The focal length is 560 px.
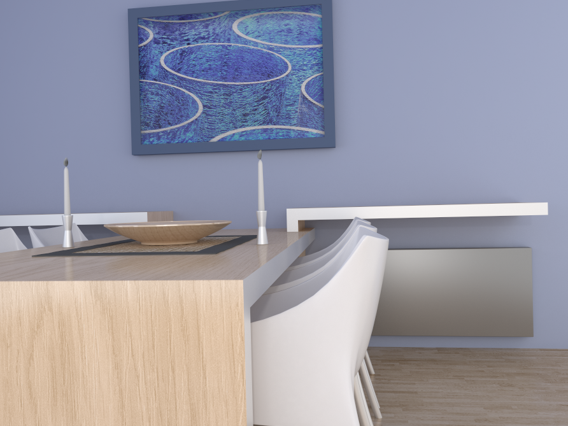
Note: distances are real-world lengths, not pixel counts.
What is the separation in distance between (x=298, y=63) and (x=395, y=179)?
0.90 meters

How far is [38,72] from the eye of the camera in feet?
11.8

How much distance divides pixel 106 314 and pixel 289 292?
26.5 inches

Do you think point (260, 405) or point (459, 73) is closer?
point (260, 405)

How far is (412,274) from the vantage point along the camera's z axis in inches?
129

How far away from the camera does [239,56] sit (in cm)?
338

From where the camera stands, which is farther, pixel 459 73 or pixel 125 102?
pixel 125 102

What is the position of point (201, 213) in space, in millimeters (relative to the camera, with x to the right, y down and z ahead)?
(-513, 0, 3498)

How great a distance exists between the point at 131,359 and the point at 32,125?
9.68 feet

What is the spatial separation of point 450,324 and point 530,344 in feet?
1.58

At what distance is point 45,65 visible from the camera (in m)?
3.60

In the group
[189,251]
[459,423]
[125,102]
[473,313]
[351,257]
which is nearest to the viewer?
[351,257]

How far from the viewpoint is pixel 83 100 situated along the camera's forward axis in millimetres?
3574

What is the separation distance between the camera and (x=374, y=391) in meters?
2.59

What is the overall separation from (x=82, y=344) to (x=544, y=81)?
3015 mm

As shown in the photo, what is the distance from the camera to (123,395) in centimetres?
113

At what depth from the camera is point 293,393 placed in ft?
4.09

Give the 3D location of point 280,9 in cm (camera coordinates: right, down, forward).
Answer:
(-2, -121, 335)

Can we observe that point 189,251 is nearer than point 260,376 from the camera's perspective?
No

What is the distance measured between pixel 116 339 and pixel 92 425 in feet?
0.61

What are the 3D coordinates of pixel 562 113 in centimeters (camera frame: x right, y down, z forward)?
(158, -56, 325)

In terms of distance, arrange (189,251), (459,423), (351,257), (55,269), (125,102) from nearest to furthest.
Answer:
(351,257)
(55,269)
(189,251)
(459,423)
(125,102)

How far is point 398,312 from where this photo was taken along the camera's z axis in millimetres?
3293
